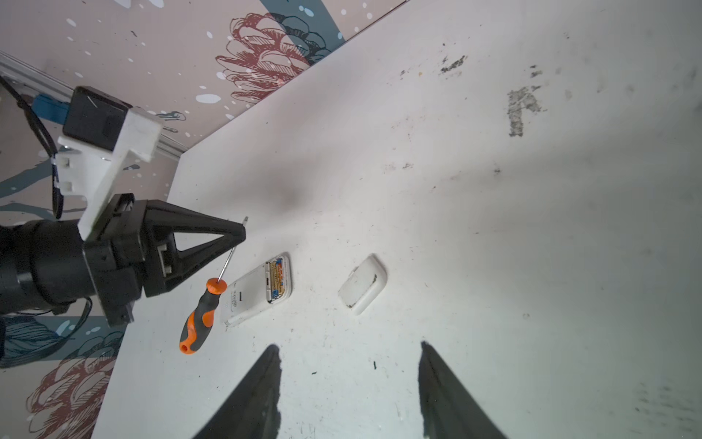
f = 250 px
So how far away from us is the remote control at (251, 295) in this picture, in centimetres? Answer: 32.5
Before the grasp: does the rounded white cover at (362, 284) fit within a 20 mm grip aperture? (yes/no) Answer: no
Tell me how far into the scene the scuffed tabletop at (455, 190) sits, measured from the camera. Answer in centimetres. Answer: 22.5
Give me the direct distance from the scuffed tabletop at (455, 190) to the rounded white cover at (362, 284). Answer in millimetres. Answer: 121
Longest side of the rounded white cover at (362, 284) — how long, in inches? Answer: 2.0
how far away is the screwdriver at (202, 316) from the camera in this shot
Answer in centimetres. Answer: 25.0
